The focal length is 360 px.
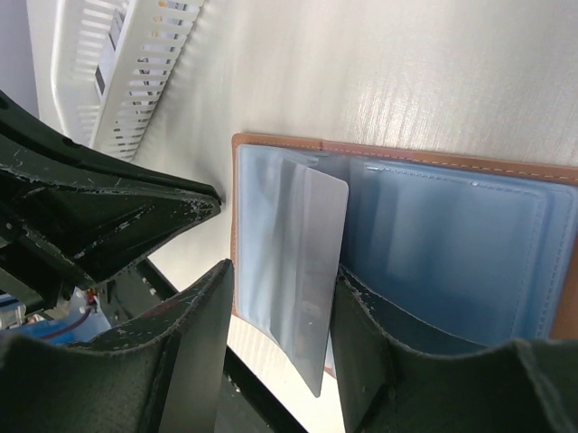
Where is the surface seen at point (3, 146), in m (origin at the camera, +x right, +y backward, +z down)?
(-0.120, -0.147, -0.031)

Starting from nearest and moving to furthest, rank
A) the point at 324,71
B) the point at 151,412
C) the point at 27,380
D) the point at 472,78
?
the point at 27,380, the point at 151,412, the point at 472,78, the point at 324,71

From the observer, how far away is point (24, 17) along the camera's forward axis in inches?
22.14

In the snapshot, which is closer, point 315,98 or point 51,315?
point 315,98

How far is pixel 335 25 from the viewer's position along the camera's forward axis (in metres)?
0.135

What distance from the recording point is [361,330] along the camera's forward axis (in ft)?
0.277

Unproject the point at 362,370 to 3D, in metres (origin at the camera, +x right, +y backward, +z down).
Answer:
(0.017, -0.083, 0.035)

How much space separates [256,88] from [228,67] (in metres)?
0.026

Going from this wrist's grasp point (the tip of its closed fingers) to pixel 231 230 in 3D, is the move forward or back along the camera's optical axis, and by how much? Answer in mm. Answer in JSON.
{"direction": "forward", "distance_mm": 56}

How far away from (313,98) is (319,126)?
0.040ft

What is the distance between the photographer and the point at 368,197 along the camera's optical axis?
0.446 feet

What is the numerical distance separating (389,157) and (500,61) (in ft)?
0.142

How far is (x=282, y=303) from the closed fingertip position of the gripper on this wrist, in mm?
25

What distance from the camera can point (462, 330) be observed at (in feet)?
0.382

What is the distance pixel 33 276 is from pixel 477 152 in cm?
20.2

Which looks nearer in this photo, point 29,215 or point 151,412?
point 151,412

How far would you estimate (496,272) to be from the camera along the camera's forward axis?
10.6 centimetres

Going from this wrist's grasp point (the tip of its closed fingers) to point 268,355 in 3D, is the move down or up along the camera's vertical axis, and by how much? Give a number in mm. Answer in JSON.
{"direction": "down", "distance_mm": 58}

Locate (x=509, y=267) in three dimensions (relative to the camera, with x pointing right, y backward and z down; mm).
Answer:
(65, -103, 14)

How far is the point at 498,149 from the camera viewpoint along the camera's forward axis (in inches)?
3.97

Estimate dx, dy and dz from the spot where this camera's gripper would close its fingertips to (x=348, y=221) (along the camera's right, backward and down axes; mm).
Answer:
(28, 4, -19)

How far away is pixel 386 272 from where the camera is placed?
5.30 inches

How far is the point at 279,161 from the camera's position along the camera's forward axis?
15.6 centimetres

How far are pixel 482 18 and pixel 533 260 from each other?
70 mm

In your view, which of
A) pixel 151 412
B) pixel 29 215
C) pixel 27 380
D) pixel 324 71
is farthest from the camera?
pixel 29 215

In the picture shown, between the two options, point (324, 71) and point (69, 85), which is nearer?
point (324, 71)
